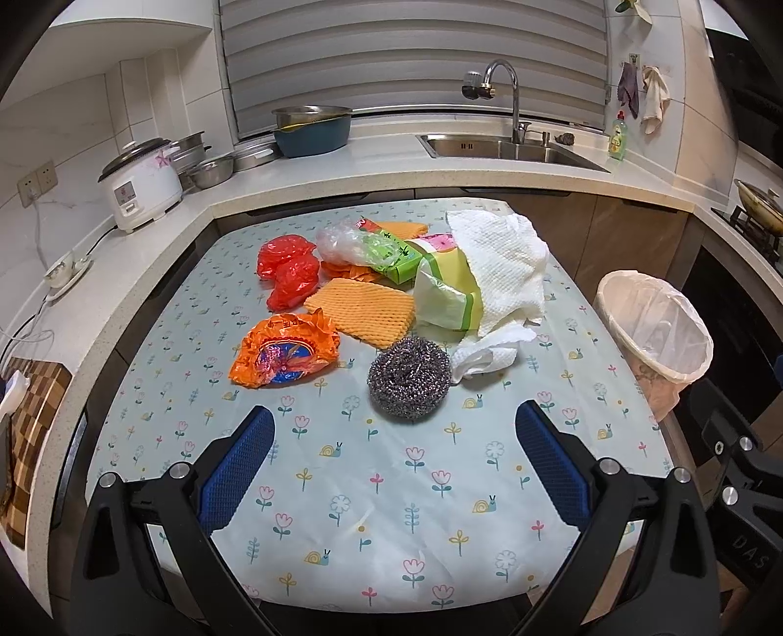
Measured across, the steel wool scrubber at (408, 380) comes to 7.3 centimetres.
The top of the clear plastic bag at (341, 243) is 7.4 centimetres above the table.
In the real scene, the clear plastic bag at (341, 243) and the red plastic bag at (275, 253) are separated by 11.7 centimetres, point to point.
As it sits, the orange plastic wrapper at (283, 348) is 3.0 centimetres tall.
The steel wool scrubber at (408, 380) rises 4.4 centimetres from the table.
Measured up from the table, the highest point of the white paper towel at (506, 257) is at 10.4 centimetres.
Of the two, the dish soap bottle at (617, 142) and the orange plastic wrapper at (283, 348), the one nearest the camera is the orange plastic wrapper.
